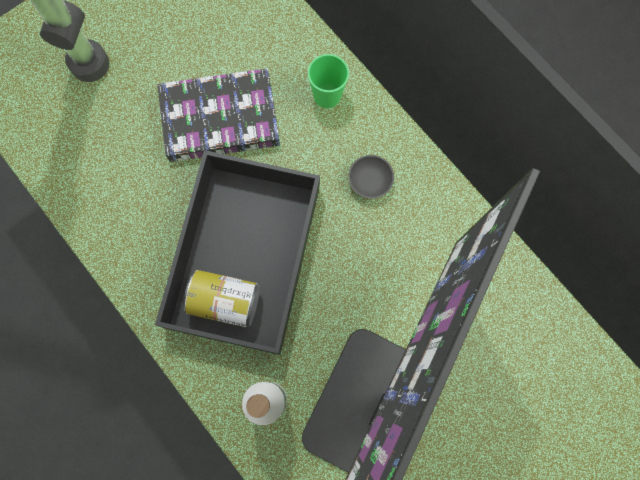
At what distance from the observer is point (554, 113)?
1.033 meters

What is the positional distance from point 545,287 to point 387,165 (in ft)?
1.137

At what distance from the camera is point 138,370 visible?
65.02 inches

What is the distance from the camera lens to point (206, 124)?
1103 millimetres

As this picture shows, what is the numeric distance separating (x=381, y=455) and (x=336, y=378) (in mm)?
352

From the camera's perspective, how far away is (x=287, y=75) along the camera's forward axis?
1.163 metres

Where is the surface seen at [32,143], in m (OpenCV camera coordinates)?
(-0.519, -0.174, 1.126)

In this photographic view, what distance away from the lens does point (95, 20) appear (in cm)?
118.2

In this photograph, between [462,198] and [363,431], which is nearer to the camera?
[363,431]

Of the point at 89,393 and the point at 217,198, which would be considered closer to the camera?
the point at 217,198

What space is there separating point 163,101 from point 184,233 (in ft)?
0.857

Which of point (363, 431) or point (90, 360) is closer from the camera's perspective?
point (363, 431)

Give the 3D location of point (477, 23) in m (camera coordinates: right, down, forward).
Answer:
(0.264, -0.363, 1.046)

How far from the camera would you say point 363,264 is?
108.5 cm

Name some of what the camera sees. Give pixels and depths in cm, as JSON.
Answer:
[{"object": "cup", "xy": [328, 78], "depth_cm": 113.9}, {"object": "bowl", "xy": [371, 176], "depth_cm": 111.7}]

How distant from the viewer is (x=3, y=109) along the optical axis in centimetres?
114.0

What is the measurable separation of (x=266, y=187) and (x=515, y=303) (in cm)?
47.9

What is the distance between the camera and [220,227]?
43.04 inches
